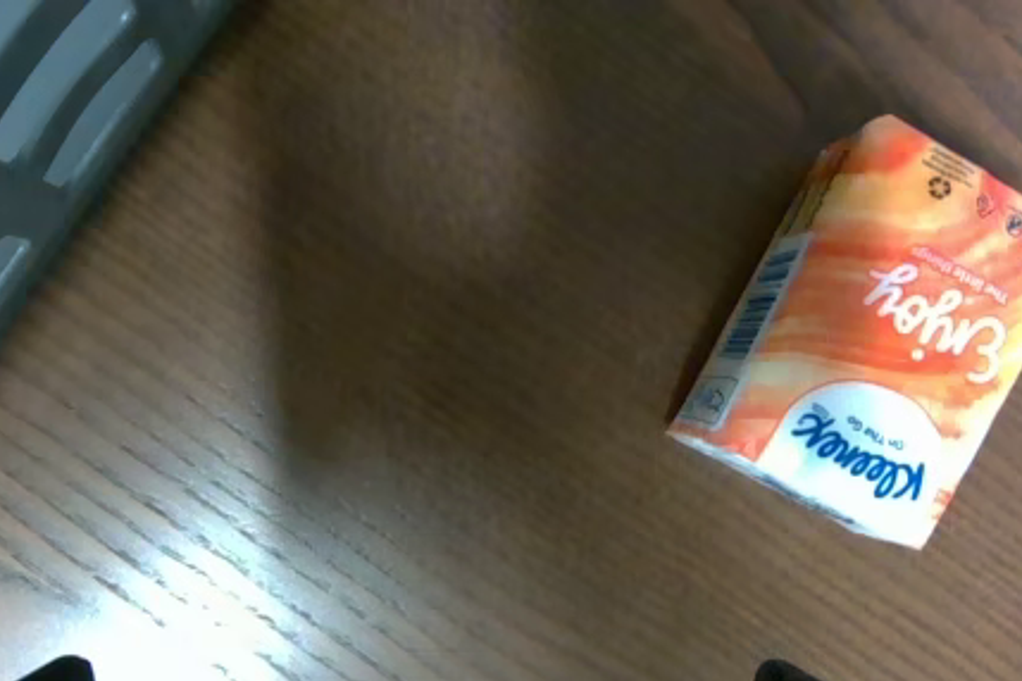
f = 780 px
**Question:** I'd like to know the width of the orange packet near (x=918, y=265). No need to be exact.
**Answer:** I'd estimate 5 cm.

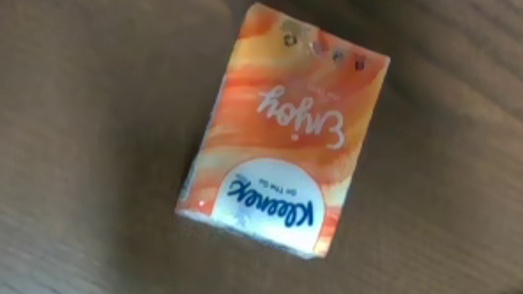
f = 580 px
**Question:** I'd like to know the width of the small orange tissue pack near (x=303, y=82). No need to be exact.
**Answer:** I'd estimate 5 cm.

